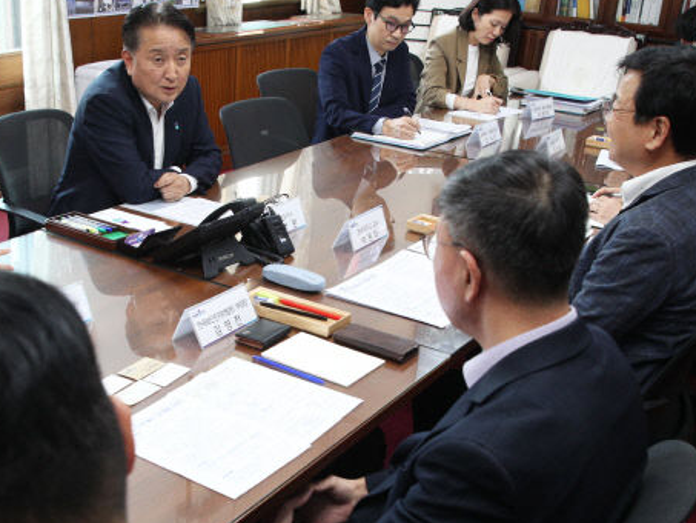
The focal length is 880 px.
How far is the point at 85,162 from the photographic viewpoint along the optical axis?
284 centimetres

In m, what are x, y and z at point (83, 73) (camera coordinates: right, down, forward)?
(-1.48, -1.05, 4.84)

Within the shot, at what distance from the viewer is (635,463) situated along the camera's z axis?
132 cm

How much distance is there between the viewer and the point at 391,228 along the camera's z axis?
2.69m

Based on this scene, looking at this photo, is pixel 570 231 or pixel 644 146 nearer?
pixel 570 231

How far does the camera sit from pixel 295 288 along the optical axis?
216 centimetres

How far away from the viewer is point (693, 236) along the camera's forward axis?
6.68 feet

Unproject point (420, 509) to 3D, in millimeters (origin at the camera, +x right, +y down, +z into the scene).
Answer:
(100, 346, 1225)

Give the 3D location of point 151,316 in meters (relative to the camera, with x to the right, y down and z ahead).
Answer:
(-0.45, 0.12, 1.97)

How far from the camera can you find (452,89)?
460 cm

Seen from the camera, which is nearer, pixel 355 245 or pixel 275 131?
pixel 355 245

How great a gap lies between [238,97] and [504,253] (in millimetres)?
4589

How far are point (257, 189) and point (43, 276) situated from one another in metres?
1.02

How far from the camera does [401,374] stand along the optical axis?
5.89ft

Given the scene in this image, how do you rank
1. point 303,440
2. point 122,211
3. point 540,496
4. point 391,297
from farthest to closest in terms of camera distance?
point 122,211 > point 391,297 > point 303,440 > point 540,496

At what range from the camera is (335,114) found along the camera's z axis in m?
3.89

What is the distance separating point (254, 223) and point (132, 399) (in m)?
0.84

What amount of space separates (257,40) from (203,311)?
422cm

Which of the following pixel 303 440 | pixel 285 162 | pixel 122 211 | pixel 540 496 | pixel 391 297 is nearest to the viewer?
pixel 540 496

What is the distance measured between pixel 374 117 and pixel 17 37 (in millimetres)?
2236

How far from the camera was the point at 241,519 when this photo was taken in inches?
52.0

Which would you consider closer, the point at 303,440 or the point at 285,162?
the point at 303,440

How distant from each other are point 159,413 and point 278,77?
2.84 meters
